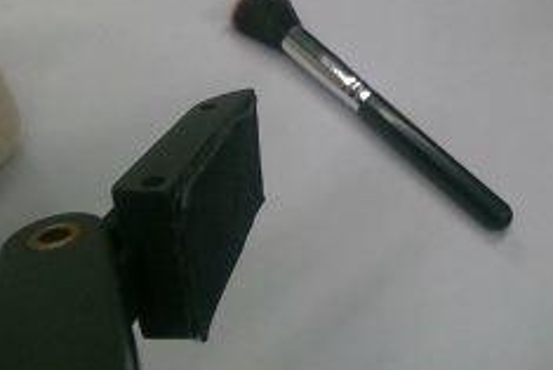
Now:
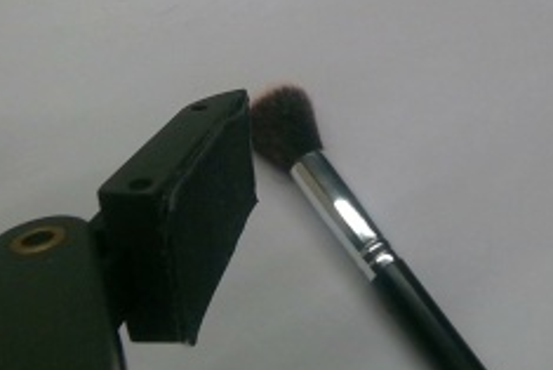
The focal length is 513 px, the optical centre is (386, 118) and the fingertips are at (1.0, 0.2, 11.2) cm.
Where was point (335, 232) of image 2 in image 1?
[324, 81]
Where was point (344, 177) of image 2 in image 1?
[322, 41]
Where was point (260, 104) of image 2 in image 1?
out of view
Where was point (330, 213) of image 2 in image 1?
[318, 68]
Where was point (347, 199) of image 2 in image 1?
[329, 56]
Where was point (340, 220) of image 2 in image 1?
[326, 71]
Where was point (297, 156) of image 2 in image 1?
[284, 32]
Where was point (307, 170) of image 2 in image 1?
[293, 41]
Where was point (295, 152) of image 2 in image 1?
[283, 28]
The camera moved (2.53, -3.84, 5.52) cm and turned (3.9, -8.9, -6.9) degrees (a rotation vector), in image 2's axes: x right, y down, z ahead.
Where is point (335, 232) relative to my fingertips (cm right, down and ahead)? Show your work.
Match in image 1: (324, 81)
Lens distortion: small
With the camera's turn undone = (324, 81) rotated by (-3.9, 8.9, 6.9) degrees = (407, 114)
Parallax in y = 114 - 232 = -118 px
Pixels from centre = 114 - 118 = -4 px
Depth = (focal length × move down - pixels from centre × move ahead) / parallax = (513 × (-3.84) - (-4) × 5.52) / (-118) = (-1969.92 - (-22.08)) / (-118) = -1947.84 / (-118) = 16.5 cm
Right of the camera = (x - centre x) × depth / focal length = (335 - 386) × 16.5 / 513 = -1.6 cm
Down from the camera = (y - centre y) × depth / focal length = (232 - 118) × 16.5 / 513 = 3.7 cm
From the fingertips = (right, down, depth) - fingertips = (-1.6, 3.7, 16.5) - (1.0, 0.2, 11.2) = (-2.6, 3.5, 5.3) cm
Between the fingers? no
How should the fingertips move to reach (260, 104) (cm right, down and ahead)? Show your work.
Match in image 1: out of view, so can't triangulate
Estimated depth ≈ 18.2 cm
Right of the camera = (x - centre x) × depth / focal length = (260 - 386) × 18.2 / 513 = -4.5 cm
Down from the camera = (y - centre y) × depth / focal length = (104 - 118) × 18.2 / 513 = -0.5 cm
From the fingertips = (right, down, depth) - fingertips = (-4.5, -0.5, 18.2) - (1.0, 0.2, 11.2) = (-5.5, -0.7, 7.0) cm
Between the fingers? no
